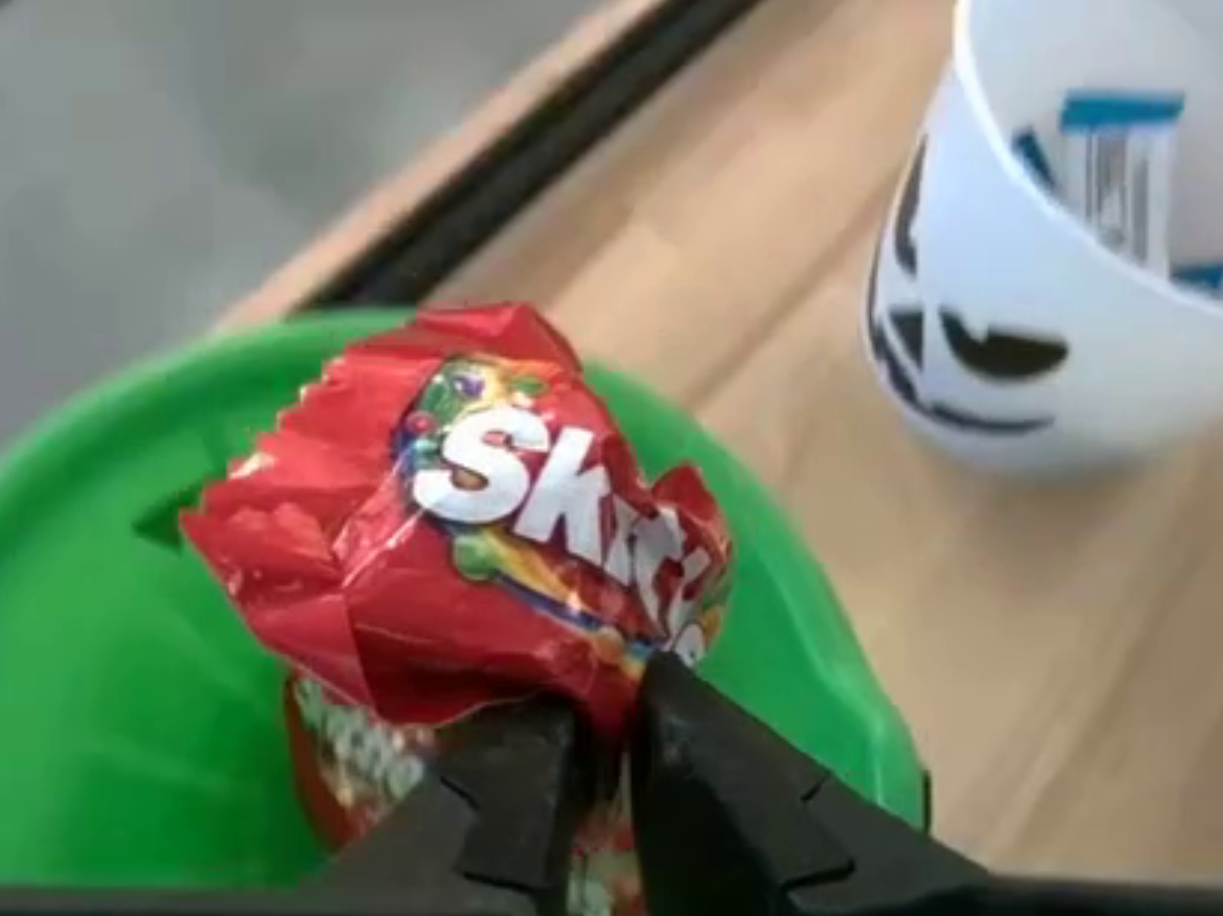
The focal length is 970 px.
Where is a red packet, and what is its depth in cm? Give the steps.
Location: (456, 557)
Opposite edges: (266, 641), (641, 473)
Span in the image = √((641 - 266)² + (641 - 473)²) = 411 px
Physical span ≈ 4.4 cm
Distance = focal length · physical span / span in the image = 970 · 4.4 / 411 = 10.4 cm
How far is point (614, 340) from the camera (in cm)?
32.8
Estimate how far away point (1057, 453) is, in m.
0.290
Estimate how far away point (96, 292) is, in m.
1.331
